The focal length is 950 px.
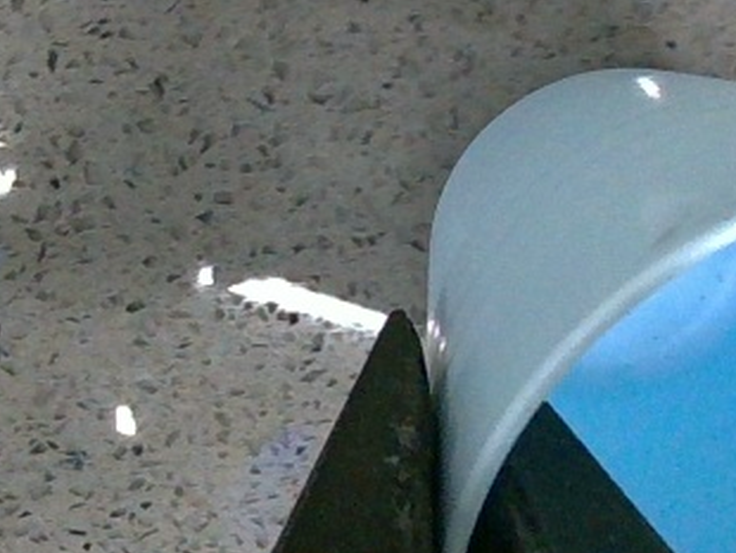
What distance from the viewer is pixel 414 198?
156 millimetres

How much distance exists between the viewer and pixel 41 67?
134 mm

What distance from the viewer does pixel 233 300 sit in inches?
6.04

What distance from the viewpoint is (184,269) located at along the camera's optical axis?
0.150 m

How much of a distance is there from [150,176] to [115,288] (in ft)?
0.061

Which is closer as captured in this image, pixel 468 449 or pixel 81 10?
pixel 468 449

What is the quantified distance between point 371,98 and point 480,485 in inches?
3.41

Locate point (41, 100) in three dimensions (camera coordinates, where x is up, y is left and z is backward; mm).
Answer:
(26, 48, -136)

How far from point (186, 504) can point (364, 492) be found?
96mm

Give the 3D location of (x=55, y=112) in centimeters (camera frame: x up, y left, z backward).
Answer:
(2.4, 4.6, -13.7)

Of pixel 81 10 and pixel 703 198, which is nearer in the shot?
pixel 703 198

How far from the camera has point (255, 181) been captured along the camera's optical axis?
5.84 inches

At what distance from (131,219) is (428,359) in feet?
0.221

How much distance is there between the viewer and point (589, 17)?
155mm

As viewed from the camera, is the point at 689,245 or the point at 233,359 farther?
the point at 233,359

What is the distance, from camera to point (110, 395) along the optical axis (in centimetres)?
15.3

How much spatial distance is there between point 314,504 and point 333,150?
0.085 meters

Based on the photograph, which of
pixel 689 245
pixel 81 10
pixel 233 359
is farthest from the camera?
pixel 233 359

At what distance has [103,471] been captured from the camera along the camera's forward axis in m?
0.156

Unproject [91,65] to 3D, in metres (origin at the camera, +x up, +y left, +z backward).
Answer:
(0.031, 0.041, -0.136)

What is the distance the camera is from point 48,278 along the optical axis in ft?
0.473

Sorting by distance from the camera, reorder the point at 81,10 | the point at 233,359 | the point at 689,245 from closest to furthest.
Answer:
the point at 689,245
the point at 81,10
the point at 233,359
